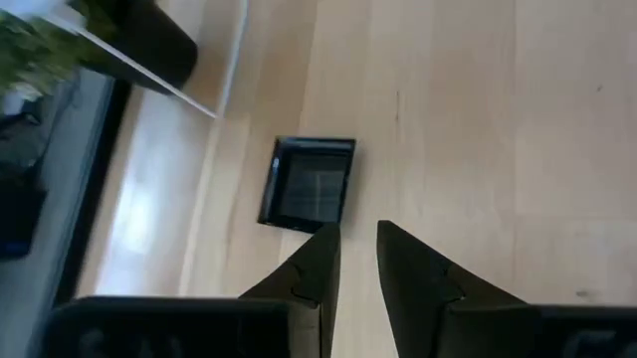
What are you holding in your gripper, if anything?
Nothing
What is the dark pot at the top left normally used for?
Holding a plant
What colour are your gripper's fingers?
Black
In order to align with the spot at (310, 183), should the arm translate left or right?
left
